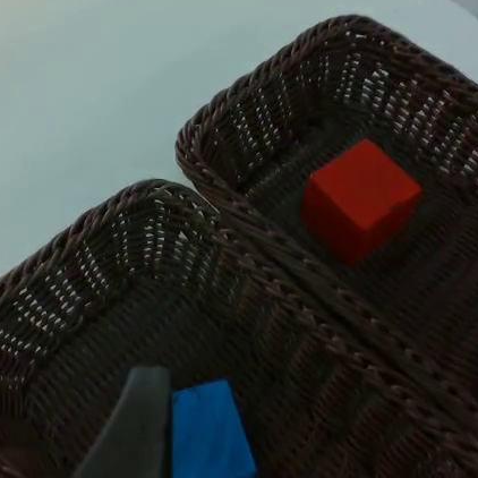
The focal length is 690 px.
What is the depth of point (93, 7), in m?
0.60
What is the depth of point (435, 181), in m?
0.49
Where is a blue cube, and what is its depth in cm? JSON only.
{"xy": [212, 449], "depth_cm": 35.1}
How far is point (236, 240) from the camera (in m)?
0.41
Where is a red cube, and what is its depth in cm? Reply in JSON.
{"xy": [360, 197], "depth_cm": 41.9}
